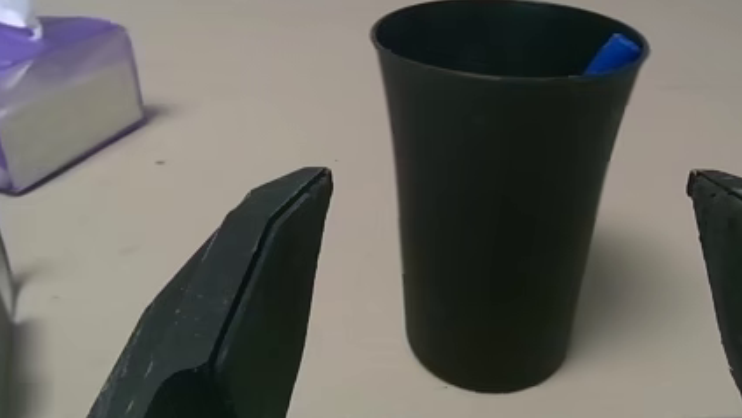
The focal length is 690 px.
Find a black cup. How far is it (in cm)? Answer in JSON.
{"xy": [504, 185], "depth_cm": 19.5}
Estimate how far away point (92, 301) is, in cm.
26.5
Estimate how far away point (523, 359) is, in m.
0.227
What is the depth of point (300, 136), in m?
0.407
